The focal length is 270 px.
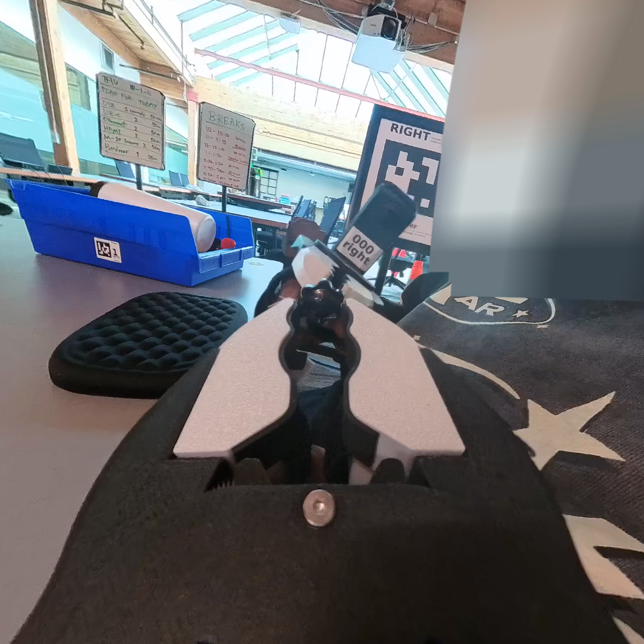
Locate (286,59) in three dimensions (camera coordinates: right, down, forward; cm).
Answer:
(-63.0, -462.1, 476.3)

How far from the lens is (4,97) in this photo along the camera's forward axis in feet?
12.328

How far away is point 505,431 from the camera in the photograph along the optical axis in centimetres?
6.7

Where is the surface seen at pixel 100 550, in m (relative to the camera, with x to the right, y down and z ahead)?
(-0.039, 0.040, 0.047)

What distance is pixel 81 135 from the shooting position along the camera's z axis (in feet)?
14.194

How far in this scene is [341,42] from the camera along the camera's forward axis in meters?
4.101

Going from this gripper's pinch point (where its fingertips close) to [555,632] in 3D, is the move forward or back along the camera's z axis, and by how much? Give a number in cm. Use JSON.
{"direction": "back", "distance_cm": 10.7}

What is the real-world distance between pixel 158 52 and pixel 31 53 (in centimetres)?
172.3

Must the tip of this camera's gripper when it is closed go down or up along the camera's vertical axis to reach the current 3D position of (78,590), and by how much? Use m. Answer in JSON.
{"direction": "down", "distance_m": 0.053}

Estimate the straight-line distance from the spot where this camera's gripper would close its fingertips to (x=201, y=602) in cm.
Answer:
11.7

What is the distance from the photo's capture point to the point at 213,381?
0.081 meters

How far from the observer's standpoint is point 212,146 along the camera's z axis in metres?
1.306

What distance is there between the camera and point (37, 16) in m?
2.991

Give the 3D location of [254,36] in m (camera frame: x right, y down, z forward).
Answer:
(-1.121, -4.708, 4.459)

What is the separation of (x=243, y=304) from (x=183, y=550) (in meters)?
0.362

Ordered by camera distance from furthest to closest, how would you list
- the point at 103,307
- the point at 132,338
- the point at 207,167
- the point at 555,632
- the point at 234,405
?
the point at 207,167, the point at 103,307, the point at 132,338, the point at 234,405, the point at 555,632

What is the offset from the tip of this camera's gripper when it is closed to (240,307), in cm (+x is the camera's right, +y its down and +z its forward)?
(-9.7, -0.8, 17.8)

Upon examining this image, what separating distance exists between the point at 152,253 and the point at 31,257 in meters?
0.197

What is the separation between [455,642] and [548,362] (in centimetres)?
16.1

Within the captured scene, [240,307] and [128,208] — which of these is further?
[128,208]

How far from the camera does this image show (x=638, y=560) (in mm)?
83

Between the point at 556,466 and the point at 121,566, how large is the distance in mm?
150

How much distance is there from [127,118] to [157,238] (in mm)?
1317

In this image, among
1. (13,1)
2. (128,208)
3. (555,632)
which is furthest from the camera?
(13,1)

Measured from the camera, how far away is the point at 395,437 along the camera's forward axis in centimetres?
6.5

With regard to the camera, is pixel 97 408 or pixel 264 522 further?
pixel 97 408
